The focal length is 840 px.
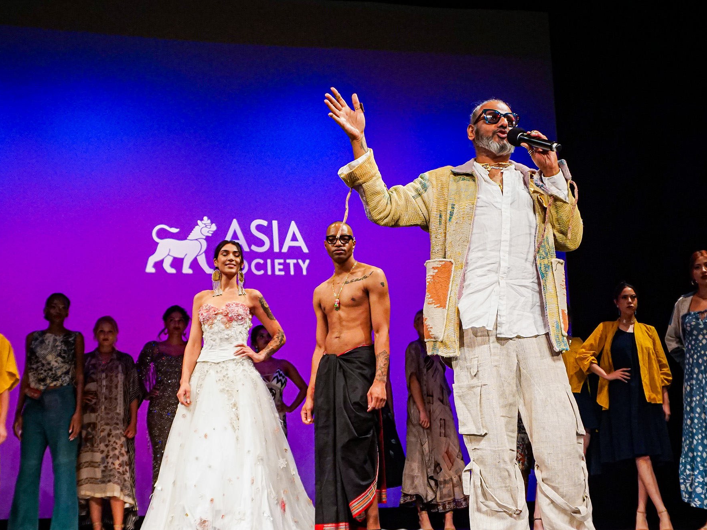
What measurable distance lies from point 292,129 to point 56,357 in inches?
104

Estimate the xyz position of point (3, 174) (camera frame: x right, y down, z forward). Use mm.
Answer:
(-2622, -668, 6475)

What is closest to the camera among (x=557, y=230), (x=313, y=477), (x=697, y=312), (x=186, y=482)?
(x=557, y=230)

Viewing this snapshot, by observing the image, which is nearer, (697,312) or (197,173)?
(697,312)

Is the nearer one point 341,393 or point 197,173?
point 341,393

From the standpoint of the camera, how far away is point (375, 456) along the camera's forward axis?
13.8 feet

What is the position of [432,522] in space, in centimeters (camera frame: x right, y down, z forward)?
(62, 202, 648)

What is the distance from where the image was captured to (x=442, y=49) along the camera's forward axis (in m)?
7.15

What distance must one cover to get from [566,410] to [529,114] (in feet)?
15.6

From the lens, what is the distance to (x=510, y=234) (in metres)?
2.90

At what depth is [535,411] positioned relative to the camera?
9.02 ft

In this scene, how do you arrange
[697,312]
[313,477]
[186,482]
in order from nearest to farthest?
[186,482] → [697,312] → [313,477]

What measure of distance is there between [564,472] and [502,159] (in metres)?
1.14

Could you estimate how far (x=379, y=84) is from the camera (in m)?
7.03

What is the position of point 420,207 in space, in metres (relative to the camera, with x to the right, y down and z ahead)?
(0.24, -0.20, 2.99)

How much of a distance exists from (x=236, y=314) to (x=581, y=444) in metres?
2.29

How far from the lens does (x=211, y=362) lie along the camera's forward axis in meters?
4.50

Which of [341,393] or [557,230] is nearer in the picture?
[557,230]

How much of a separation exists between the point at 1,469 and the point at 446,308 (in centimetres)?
449

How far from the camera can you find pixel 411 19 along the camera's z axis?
7160mm

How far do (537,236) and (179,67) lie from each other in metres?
4.71

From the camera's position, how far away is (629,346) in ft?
18.0

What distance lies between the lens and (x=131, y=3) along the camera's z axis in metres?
6.89
